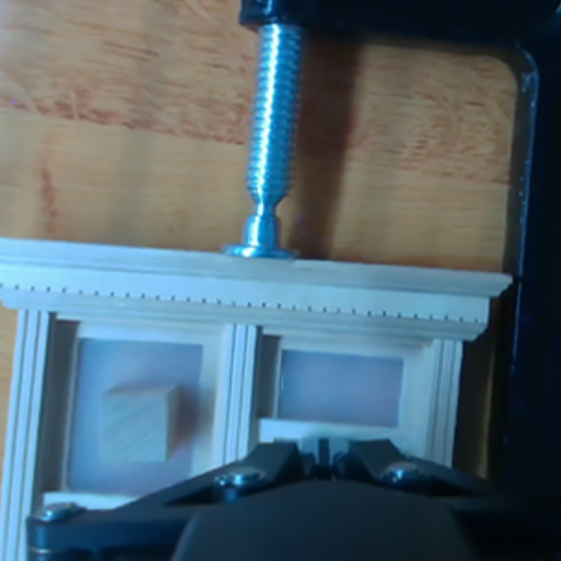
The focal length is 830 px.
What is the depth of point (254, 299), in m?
0.253
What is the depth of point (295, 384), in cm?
26.9
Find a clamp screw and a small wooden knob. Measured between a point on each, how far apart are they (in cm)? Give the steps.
Clamp screw: at (274, 136), depth ≈ 25.0 cm
Small wooden knob: at (139, 419), depth ≈ 25.0 cm
Gap in the image plane ≈ 9.4 cm
Depth gap = 25.0 − 25.0 = 0.0 cm
Total distance = √(gap in the image plane² + depth gap²) = √(9.4² + 0.0²) = 9.4 cm
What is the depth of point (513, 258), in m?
0.266
